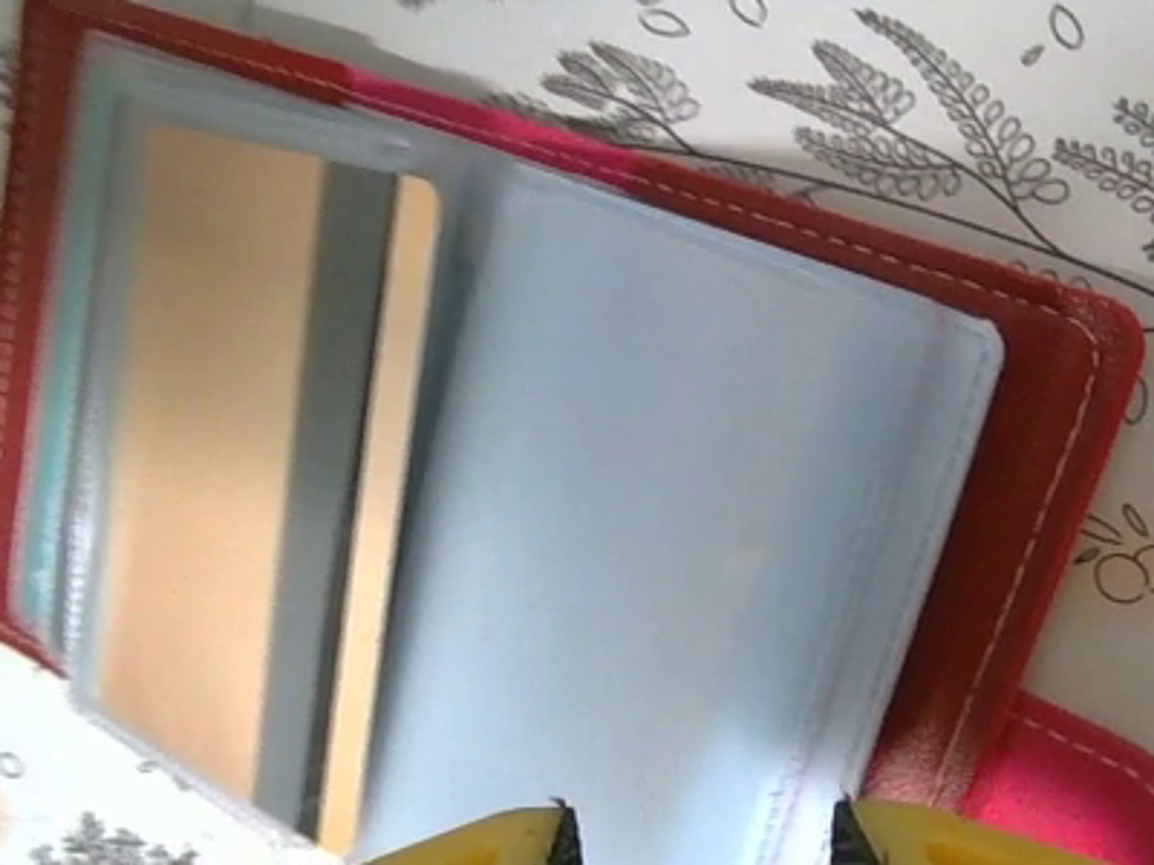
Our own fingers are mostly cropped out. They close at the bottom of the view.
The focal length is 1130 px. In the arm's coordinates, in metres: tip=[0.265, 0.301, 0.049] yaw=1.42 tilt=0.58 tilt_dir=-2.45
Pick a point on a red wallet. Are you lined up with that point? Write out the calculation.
Red wallet: at (1074, 341)
Going straight down, the gripper lands at: (825, 746)
Gap right in the picture ≈ 0.024 m
Gap up in the picture ≈ 0.042 m
Picture right, in the arm's axes = (cos(yaw), sin(yaw)) = (cos(1.42), sin(1.42)) = (0.150, 0.989)
Picture up, in the arm's axes = (-sin(yaw), cos(yaw)) = (-0.989, 0.150)
Move = gap right · picture right + gap up · picture up = 0.024 · (0.150, 0.989) + 0.042 · (-0.989, 0.150) = (-0.038, 0.030) m
Goal = tip + move = (0.265, 0.301) + (-0.038, 0.030) = (0.227, 0.331) m
Distance to move = √((-0.038)² + 0.030²) = 0.048 m
Lined up (within 0.02 m)? 0.048 ≥ 0.02, so no
